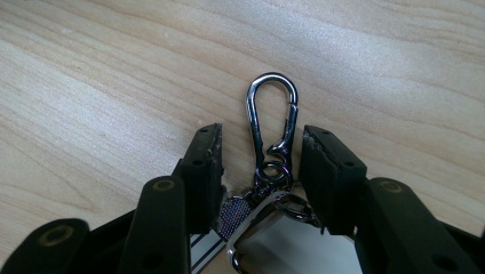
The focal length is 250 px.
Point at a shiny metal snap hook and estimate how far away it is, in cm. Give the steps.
Pixel: (278, 151)
Edges: (271, 73), (271, 184)
Span in pixels = 184 - 73 = 111 px
Real span: about 4.7 cm
Distance = focal length * real span / span in pixels = 250 * 4.7 / 111 = 10.6 cm
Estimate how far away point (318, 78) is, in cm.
10.5
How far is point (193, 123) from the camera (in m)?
0.106
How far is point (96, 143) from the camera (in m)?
0.107
